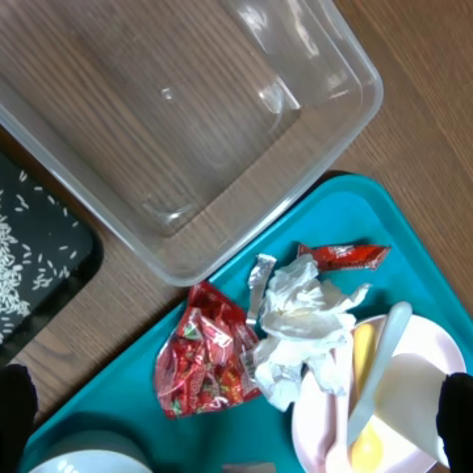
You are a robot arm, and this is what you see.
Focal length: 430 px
The off-center distance of the pink plate located at (427, 342) from the gripper centerline is 18.2 cm to the right.
Along the gripper's pointing direction, the pink plate located at (427, 342) lies ahead of the fingertips by 25.1 cm.
